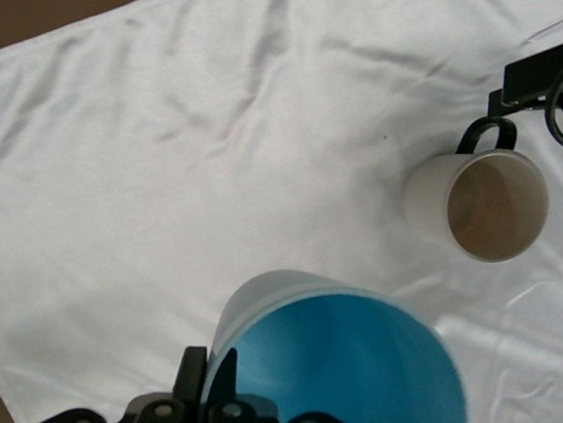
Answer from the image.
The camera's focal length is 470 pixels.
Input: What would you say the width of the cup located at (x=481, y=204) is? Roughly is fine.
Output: approx. 99mm
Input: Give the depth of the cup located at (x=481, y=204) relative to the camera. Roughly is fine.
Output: approx. 460mm
